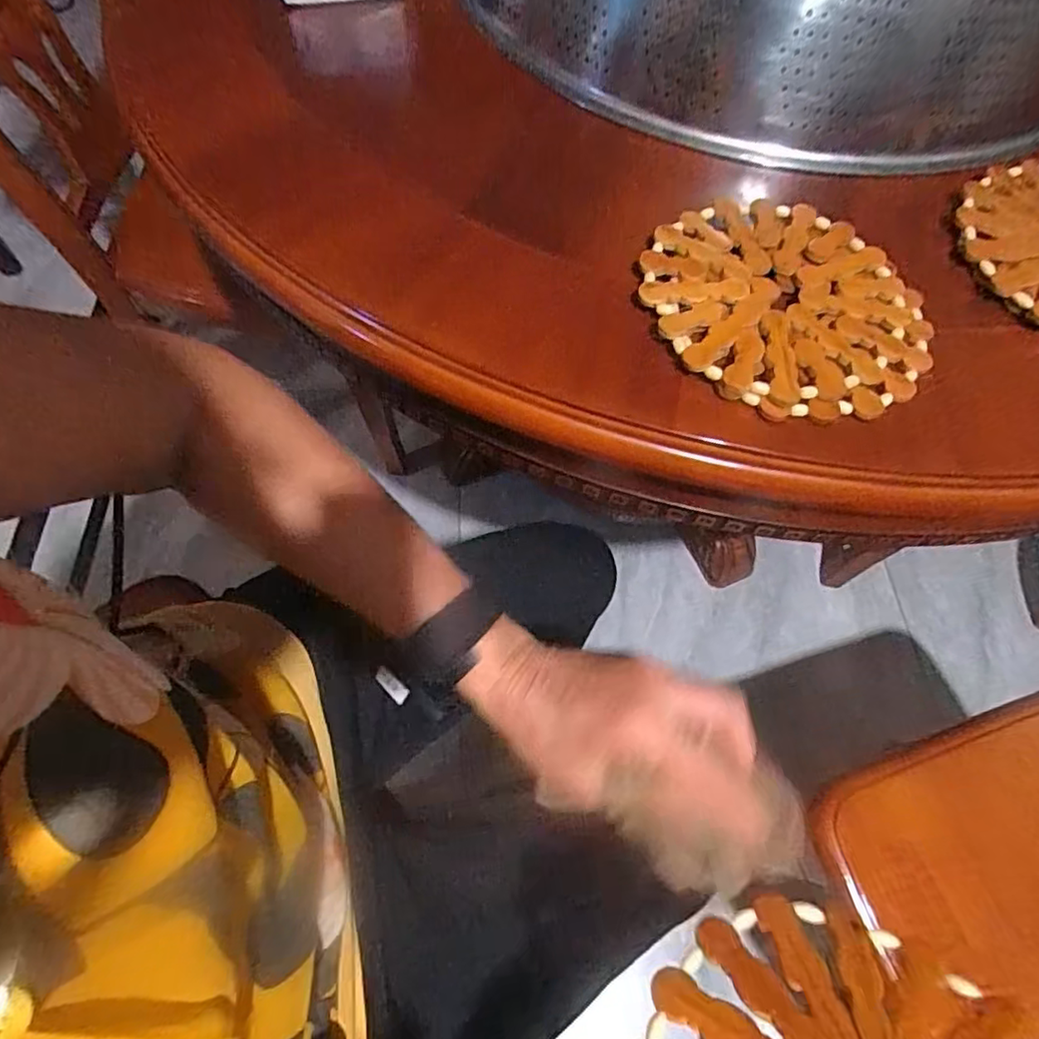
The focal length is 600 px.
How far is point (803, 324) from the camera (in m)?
0.364
